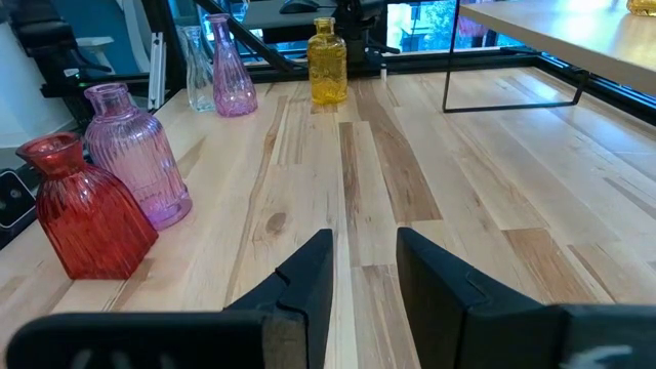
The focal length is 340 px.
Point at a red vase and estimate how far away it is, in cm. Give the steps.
Location: (100, 234)
Edge pixels: (48, 135), (125, 278)
Span in the image = sqrt((125 - 48)^2 + (278 - 135)^2) = 162 px
True span ≈ 11.8 cm
Distance from the camera = focal length * true span / span in the image = 340 * 11.8 / 162 = 24.8 cm
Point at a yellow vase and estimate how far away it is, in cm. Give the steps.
Location: (326, 45)
Edge pixels: (309, 61), (345, 60)
Span in the image = sqrt((345 - 309)^2 + (61 - 60)^2) = 36 px
True span ≈ 5.9 cm
Distance from the camera = focal length * true span / span in the image = 340 * 5.9 / 36 = 55.7 cm
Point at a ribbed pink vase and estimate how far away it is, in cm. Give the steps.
Location: (126, 136)
Edge pixels: (92, 105), (189, 210)
Span in the image = sqrt((189 - 92)^2 + (210 - 105)^2) = 143 px
True span ≈ 12.1 cm
Distance from the camera = focal length * true span / span in the image = 340 * 12.1 / 143 = 28.8 cm
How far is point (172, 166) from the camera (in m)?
0.312
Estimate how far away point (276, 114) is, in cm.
53.8
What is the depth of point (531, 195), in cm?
32.6
